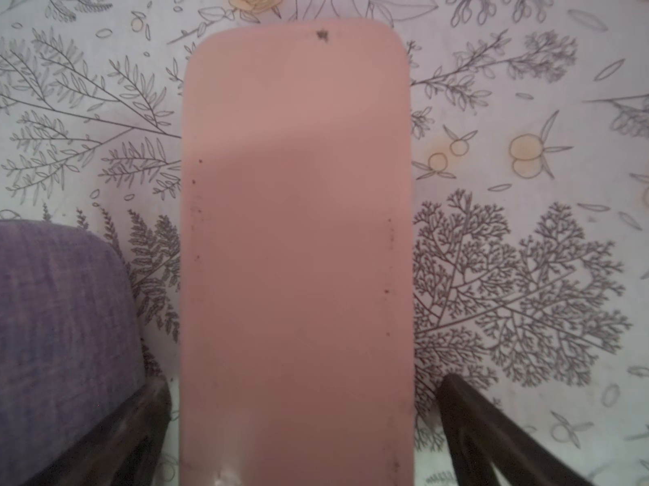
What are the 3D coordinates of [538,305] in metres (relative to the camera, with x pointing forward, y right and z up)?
(0.114, 0.083, -0.023)

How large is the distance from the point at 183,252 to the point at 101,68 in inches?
3.92

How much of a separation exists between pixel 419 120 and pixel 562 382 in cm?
11.1

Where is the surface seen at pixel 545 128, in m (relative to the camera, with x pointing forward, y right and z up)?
(0.116, 0.088, 0.043)

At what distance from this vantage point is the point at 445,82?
116 mm

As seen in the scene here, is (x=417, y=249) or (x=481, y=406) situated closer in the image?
(x=481, y=406)

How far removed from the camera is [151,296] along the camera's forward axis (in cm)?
10.9

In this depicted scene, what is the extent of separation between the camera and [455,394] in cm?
9.0

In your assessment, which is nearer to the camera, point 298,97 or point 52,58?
point 298,97

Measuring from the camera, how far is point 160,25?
0.113 m

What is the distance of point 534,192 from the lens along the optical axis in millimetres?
115

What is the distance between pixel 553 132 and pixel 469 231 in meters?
0.050

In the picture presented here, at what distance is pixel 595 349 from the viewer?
0.378 ft

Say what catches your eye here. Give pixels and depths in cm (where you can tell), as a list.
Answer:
- salmon-pink case (297, 252): 7.9 cm
- purple case (18, 345)

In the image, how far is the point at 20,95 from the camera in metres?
0.110

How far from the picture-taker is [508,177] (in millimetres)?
115

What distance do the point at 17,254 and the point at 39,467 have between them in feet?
0.156
